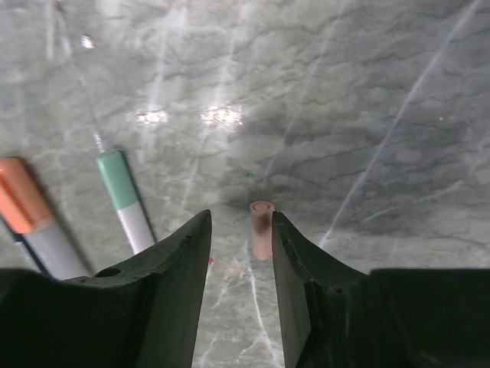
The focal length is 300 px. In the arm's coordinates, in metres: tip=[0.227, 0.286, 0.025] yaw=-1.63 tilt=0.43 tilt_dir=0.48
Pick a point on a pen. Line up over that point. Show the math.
Pen: at (26, 212)
Going straight down, the gripper lands at: (246, 205)
Offset right in the picture ≈ -0.131 m
Offset up in the picture ≈ -0.014 m
Picture right, in the arm's axes = (cos(yaw), sin(yaw)) = (cos(-1.63), sin(-1.63)) = (-0.059, -0.998)
Picture up, in the arm's axes = (-sin(yaw), cos(yaw)) = (0.998, -0.059)
Move = offset right · picture right + offset up · picture up = -0.131 · (-0.059, -0.998) + (-0.014) · (0.998, -0.059) = (-0.006, 0.132) m
Goal = tip + move = (0.227, 0.286) + (-0.006, 0.132) = (0.221, 0.418) m
Length of the move = √((-0.006)² + 0.132²) = 0.132 m
Lined up already (within 0.02 m)? 0.132 ≥ 0.02, so no
